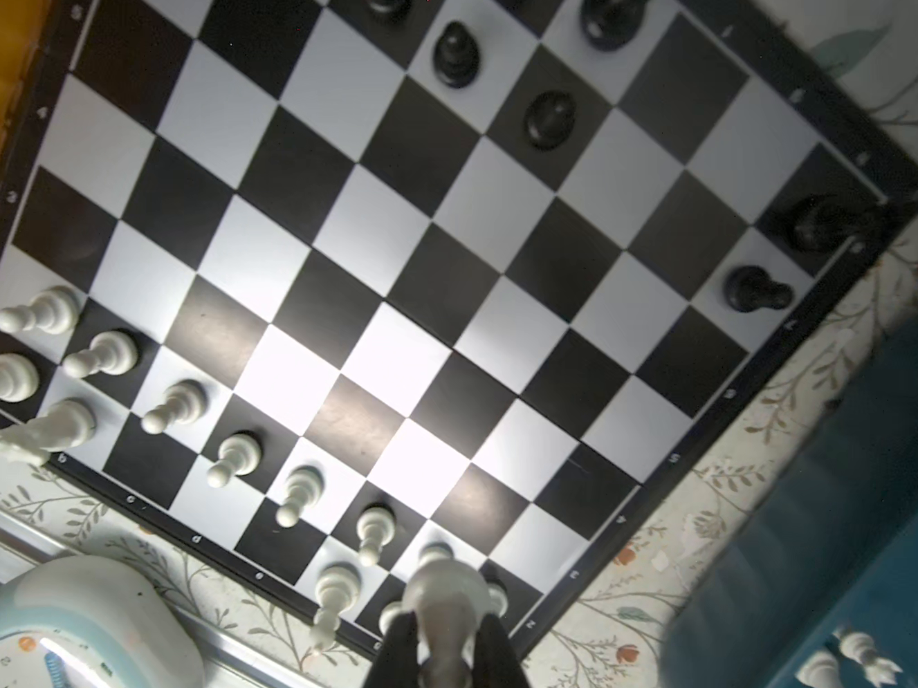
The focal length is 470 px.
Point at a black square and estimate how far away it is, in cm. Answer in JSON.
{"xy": [686, 84], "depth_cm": 15.4}
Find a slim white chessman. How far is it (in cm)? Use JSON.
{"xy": [8, 381], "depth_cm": 17.9}
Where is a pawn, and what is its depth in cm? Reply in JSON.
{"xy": [183, 404], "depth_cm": 18.0}
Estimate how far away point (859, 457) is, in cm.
17.1
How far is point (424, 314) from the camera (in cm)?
17.7
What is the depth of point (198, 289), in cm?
17.7
